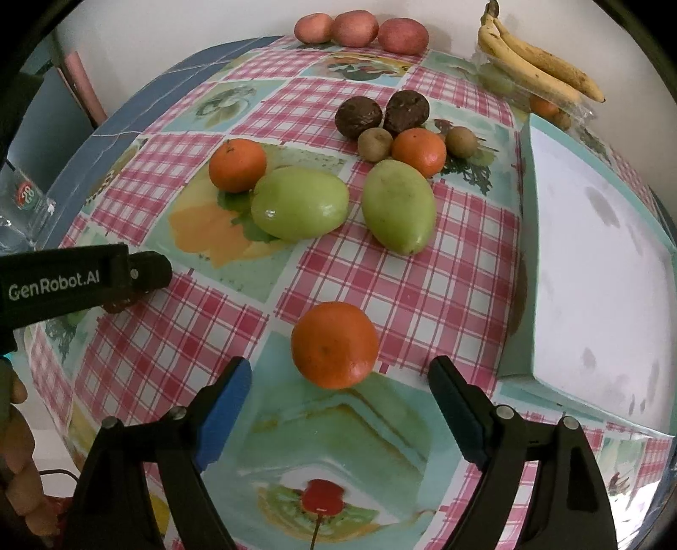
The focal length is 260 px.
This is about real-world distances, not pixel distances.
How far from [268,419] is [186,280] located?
9.2 cm

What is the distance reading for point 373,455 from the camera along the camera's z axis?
0.100m

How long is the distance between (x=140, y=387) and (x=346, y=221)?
0.157 meters

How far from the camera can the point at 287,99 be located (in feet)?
0.664

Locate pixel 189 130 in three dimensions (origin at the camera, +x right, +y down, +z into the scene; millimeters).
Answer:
(-151, -165, 197)

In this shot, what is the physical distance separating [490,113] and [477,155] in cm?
8.7

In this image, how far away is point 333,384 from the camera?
95 millimetres

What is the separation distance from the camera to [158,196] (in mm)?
164

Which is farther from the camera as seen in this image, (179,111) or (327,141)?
(179,111)

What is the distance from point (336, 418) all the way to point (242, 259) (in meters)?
0.097

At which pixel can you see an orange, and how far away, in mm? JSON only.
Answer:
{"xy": [334, 345], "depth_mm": 92}

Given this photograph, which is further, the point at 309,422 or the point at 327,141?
the point at 327,141

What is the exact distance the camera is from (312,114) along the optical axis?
0.620 feet

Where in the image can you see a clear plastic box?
(562,111)

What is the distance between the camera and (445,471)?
9.5 centimetres

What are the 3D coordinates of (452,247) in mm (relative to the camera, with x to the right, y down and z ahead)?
(66, -25, 137)

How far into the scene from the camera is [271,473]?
0.318 ft

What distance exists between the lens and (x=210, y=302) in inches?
5.12

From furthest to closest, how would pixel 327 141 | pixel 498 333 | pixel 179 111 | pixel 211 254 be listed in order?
pixel 179 111, pixel 327 141, pixel 211 254, pixel 498 333
